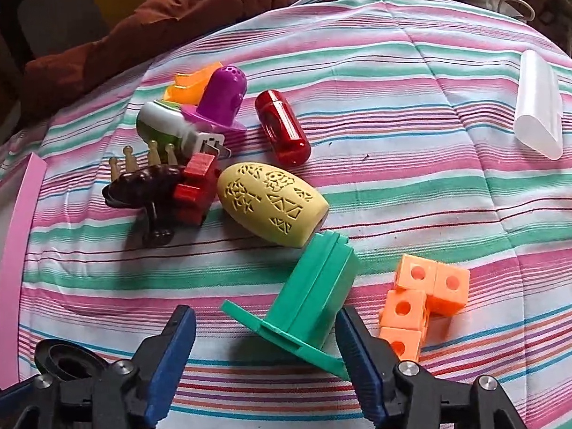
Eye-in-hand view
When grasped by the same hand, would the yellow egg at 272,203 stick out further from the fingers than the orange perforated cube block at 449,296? Yes.
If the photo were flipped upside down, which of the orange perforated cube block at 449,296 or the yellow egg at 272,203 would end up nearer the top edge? The orange perforated cube block.
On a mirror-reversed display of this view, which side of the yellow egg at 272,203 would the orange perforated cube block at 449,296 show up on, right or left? Left.
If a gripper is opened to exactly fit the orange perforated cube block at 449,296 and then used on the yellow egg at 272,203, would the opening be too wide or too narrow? Too narrow.
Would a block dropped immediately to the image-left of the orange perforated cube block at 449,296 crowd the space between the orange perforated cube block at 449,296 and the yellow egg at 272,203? Yes.
